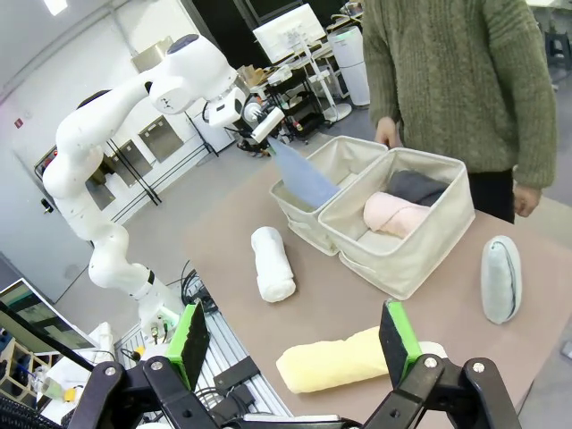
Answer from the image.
Question: How far back from point x=181, y=65 is point x=178, y=180 along the optical axis?
(A) 7.3m
(B) 14.1m
(C) 3.7m
(D) 27.4m
Answer: C

Question: How far back from point x=177, y=108 is point x=97, y=89 along the optical axis?
(A) 2.8m
(B) 4.5m
(C) 7.3m
(D) 1.7m
Answer: A

Question: How far back from point x=54, y=17 is point x=64, y=275 along the optical axis?
(A) 1.0m
(B) 0.7m
Answer: A

Question: Compute the norm of the vector from point x=97, y=89 to point x=177, y=108.
(A) 3.8m
(B) 1.8m
Answer: A

